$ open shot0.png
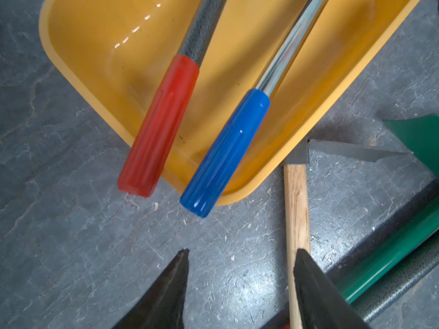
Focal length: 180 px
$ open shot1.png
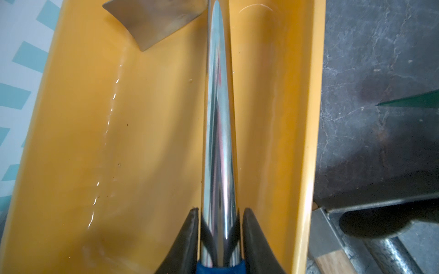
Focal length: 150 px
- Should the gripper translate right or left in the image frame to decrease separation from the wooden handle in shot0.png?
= right
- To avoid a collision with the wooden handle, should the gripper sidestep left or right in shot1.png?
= left
